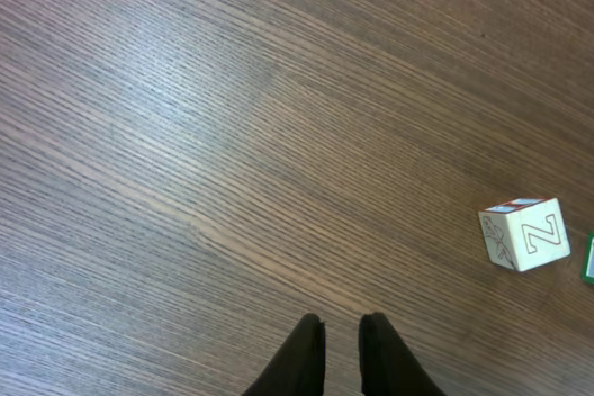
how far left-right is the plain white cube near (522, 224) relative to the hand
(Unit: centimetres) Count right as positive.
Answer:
+8.7
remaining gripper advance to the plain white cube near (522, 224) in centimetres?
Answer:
8.7
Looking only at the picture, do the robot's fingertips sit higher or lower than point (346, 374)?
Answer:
higher
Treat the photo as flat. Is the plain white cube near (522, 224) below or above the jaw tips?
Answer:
above
